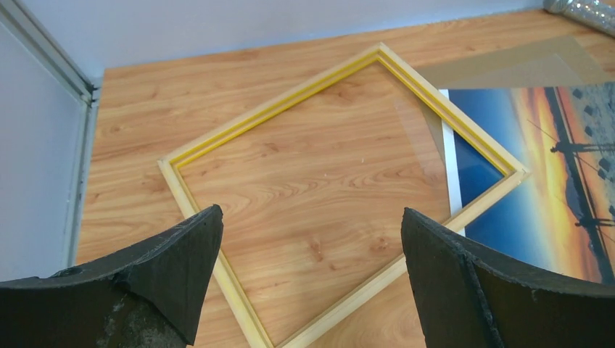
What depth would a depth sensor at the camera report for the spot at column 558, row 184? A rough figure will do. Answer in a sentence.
That's 44 cm.

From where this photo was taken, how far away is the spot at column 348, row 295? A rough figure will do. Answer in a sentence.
The spot at column 348, row 295 sits about 38 cm away.

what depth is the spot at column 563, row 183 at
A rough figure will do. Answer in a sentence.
The spot at column 563, row 183 sits about 44 cm away.

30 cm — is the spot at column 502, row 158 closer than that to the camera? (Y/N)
N.

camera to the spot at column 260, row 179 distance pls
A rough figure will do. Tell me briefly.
Roughly 48 cm from the viewpoint.

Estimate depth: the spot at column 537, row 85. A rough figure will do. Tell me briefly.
52 cm.

